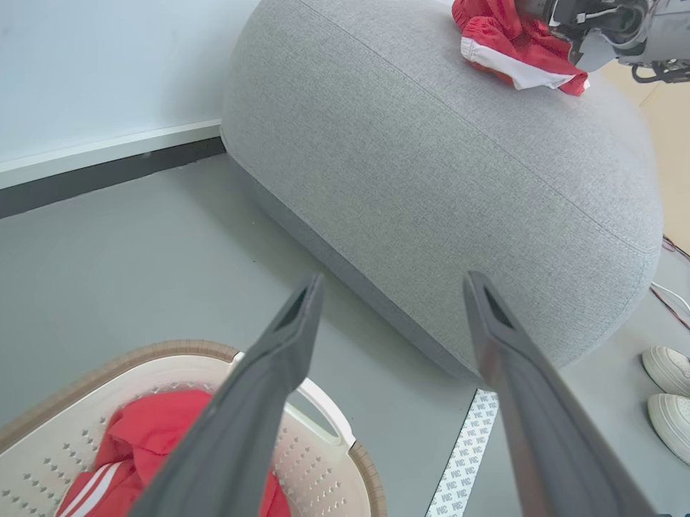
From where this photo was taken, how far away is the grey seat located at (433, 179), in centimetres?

About 35.2 centimetres

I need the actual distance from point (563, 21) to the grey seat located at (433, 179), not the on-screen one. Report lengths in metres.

About 0.194 metres

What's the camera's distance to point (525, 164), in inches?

About 12.8 inches

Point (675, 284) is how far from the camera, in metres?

About 0.929 metres

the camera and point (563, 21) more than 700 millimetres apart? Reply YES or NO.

NO

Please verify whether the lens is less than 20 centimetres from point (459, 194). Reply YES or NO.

NO

